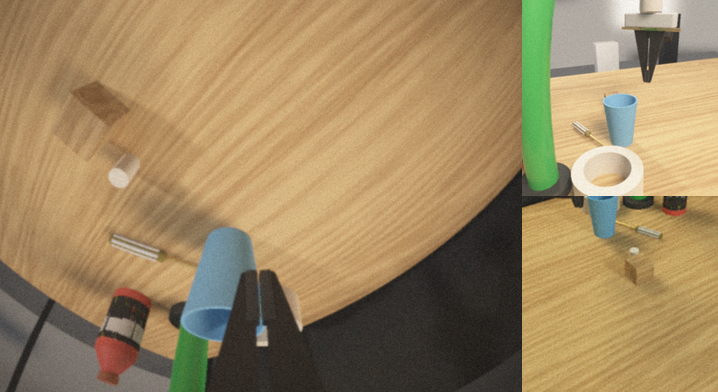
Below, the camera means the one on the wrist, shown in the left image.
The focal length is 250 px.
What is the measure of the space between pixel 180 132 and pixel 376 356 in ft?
1.643

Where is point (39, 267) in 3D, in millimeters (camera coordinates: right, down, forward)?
(-391, 139, 318)

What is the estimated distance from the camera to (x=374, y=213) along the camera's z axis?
0.879ft

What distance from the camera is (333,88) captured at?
0.188m

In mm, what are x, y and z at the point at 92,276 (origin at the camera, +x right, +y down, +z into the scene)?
(-257, 131, 321)

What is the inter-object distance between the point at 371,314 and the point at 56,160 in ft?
1.923

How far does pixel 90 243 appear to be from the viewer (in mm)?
277

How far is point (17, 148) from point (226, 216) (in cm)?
26.3

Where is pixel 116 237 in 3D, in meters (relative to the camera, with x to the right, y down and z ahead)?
(-0.165, 0.051, 0.258)

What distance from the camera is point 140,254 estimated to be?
0.873ft

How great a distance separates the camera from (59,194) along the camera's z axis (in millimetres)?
231

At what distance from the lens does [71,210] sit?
24.5 cm

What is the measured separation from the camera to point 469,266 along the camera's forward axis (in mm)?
354

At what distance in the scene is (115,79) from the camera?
169 millimetres

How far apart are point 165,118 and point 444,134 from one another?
277 millimetres

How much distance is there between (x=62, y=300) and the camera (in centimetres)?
38.0

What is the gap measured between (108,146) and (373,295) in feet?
1.775
